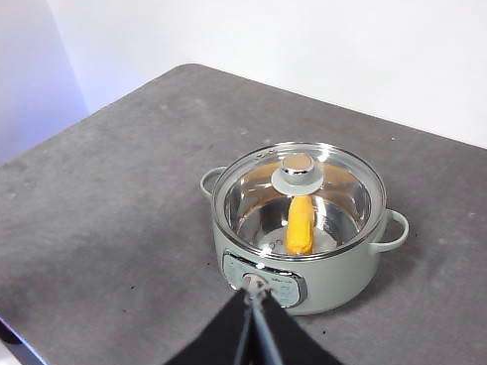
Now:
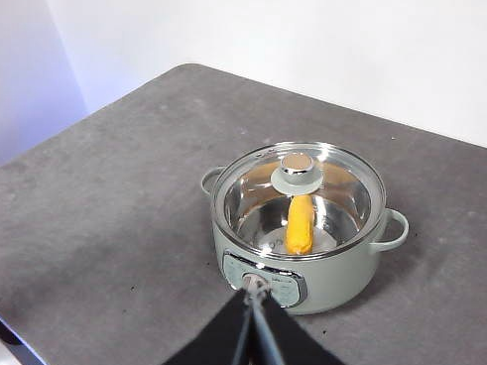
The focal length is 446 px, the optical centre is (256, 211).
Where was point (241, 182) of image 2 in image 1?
[241, 182]
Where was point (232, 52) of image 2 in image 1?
[233, 52]
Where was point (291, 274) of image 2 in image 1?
[291, 274]
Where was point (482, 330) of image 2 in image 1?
[482, 331]
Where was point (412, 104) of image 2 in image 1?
[412, 105]
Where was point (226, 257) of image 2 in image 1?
[226, 257]
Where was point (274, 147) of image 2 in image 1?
[274, 147]
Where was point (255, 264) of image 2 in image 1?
[255, 264]
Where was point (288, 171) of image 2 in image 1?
[288, 171]
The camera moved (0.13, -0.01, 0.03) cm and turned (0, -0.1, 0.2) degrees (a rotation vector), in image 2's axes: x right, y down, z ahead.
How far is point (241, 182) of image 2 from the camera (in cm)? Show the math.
Same point in image 1: (241, 182)
Lens distortion: small
With the camera's turn undone = (241, 182) rotated by (0, 0.1, -0.2) degrees = (242, 182)
Shift in x = 242 − 241 = 1 px, too small to triangulate
Depth ≈ 67.3 cm
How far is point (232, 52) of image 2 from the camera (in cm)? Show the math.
Same point in image 1: (233, 52)
Lens distortion: small
With the camera's turn undone = (233, 52) rotated by (0, 0.1, -0.2) degrees = (233, 52)
Shift in x = 233 − 232 = 1 px, too small to triangulate
Depth ≈ 111.1 cm
